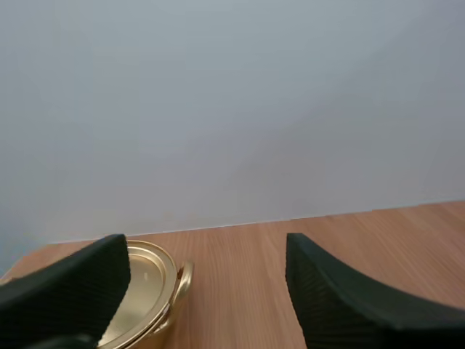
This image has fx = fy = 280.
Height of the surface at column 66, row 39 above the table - 32.5cm
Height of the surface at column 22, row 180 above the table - 12.7cm
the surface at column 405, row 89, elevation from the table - 21.5cm
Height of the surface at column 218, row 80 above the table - 25.3cm
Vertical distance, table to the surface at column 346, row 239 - 0.0cm
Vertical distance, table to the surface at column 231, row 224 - 0.0cm
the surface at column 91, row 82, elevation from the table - 26.7cm
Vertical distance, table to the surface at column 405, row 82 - 22.6cm
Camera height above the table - 29.7cm
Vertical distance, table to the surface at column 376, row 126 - 16.0cm
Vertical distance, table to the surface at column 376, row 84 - 22.7cm
